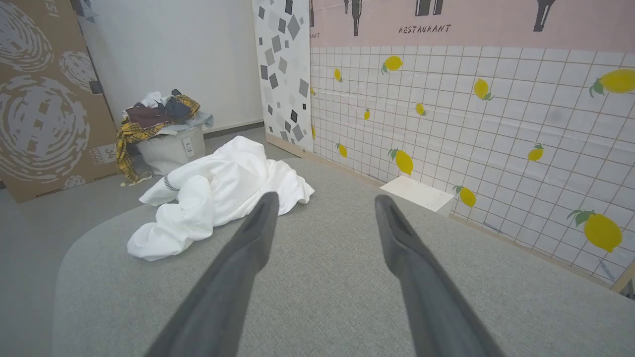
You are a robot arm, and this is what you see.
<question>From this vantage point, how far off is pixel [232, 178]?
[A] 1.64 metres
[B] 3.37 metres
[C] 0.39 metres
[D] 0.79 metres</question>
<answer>[C] 0.39 metres</answer>
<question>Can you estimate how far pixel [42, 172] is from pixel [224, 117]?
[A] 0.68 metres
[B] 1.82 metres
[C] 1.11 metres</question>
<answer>[C] 1.11 metres</answer>
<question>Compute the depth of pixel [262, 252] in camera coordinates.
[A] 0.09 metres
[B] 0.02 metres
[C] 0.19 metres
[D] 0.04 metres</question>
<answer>[A] 0.09 metres</answer>
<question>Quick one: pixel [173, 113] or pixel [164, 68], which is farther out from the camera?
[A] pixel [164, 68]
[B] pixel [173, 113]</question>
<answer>[A] pixel [164, 68]</answer>
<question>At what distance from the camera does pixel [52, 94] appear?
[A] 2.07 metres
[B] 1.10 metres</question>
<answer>[B] 1.10 metres</answer>
